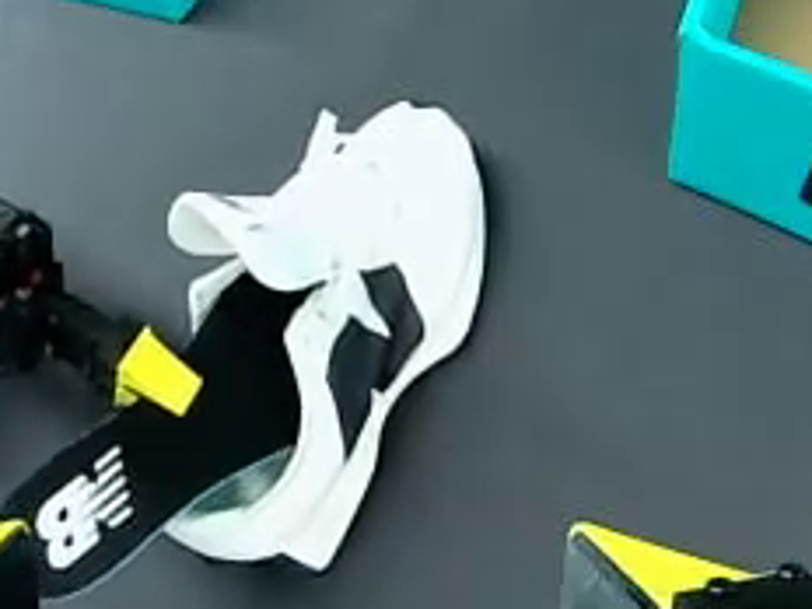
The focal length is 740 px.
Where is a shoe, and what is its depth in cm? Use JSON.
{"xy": [376, 222], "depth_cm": 39.1}
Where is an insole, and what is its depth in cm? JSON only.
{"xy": [103, 495], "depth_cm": 31.0}
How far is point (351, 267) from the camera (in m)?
0.379
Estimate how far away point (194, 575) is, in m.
0.437
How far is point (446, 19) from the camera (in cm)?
51.5
